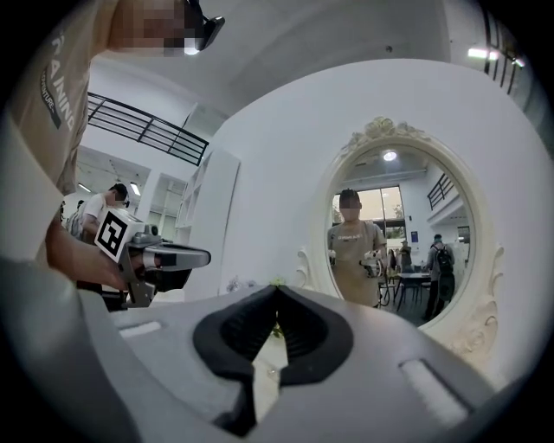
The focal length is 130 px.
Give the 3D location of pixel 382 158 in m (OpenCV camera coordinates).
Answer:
(0.371, -0.218, 0.365)

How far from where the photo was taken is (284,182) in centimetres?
64.4

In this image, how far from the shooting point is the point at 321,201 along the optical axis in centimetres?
43.9

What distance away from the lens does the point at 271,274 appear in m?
0.546

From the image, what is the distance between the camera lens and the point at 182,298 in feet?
2.269

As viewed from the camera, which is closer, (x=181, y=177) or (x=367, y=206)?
(x=367, y=206)

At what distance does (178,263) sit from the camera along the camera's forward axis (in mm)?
166

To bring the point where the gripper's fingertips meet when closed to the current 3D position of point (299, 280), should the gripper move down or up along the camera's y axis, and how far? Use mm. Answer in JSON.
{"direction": "down", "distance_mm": 162}

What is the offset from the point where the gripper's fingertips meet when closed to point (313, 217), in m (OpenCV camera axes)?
(0.134, -0.062, 0.339)

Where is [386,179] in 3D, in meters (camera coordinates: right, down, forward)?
(0.365, -0.136, 0.353)

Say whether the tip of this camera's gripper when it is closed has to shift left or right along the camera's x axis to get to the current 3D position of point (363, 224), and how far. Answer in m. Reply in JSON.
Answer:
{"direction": "right", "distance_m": 0.281}

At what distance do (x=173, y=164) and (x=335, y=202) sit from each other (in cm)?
338.6

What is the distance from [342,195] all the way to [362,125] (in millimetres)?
336

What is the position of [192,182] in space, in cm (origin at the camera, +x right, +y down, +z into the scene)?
(-102.7, -46.4, 140.2)

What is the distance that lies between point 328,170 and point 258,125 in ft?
3.447

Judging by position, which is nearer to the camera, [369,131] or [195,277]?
[369,131]

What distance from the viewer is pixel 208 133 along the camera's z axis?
309.2cm

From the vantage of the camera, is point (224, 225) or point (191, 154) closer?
point (224, 225)

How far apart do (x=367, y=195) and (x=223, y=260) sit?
94.2 cm

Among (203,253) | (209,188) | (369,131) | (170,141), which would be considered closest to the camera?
(203,253)

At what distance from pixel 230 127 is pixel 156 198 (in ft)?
8.008

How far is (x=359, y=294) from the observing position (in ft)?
1.037

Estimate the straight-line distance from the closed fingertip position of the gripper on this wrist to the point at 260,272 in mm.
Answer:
534

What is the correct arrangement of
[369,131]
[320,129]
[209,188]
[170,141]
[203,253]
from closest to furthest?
[203,253]
[369,131]
[320,129]
[209,188]
[170,141]

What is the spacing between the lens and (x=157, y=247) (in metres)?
0.166

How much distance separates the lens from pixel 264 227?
0.660 meters

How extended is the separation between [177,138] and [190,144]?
37.0cm
